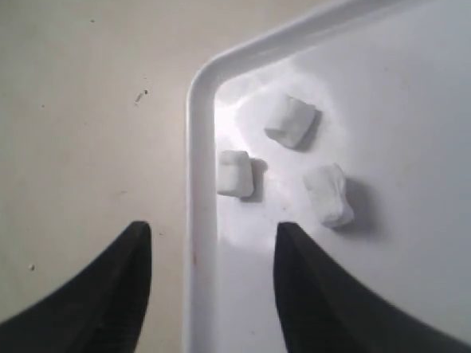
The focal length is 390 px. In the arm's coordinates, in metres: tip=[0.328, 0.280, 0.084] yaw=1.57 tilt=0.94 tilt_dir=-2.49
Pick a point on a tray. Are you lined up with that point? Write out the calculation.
Tray: at (380, 58)
Spot straight below the gripper: (332, 264)
Error right in the picture ≈ 0.034 m
Error up in the picture ≈ 0.100 m
Picture right, in the arm's axes = (cos(yaw), sin(yaw)) = (cos(1.57), sin(1.57)) = (0.001, 1.000)
Picture up, in the arm's axes = (-sin(yaw), cos(yaw)) = (-1.000, 0.001)
Move = error right × picture right + error up × picture up = 0.034 × (0.001, 1.000) + 0.100 × (-1.000, 0.001) = (-0.100, 0.034) m
Goal = tip + move = (0.328, 0.280) + (-0.100, 0.034) = (0.228, 0.314) m
Length of the move = √((-0.100)² + 0.034²) = 0.106 m
Lined up (within 0.02 m)? 0.106 ≥ 0.02, so no
